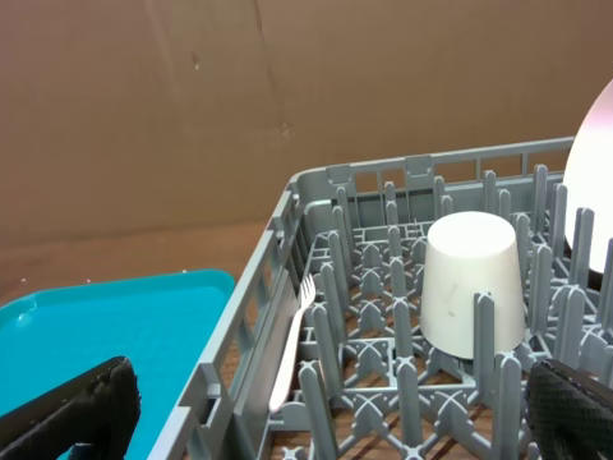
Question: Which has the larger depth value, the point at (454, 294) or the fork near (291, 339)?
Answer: the fork near (291, 339)

